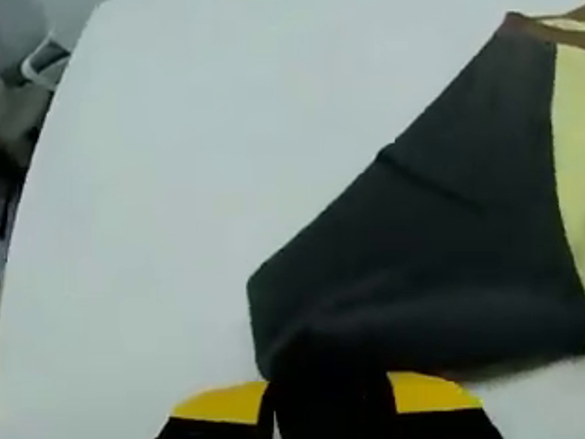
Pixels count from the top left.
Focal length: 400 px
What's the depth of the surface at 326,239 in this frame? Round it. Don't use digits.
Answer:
Seven inches
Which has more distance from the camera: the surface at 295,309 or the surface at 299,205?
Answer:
The surface at 299,205
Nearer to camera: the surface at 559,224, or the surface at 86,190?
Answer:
The surface at 559,224
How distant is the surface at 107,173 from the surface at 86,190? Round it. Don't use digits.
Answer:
One inch
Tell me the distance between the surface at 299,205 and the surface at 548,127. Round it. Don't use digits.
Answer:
Five inches
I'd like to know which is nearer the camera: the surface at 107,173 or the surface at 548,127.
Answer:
The surface at 548,127
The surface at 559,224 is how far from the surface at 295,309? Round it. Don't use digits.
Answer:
Five inches
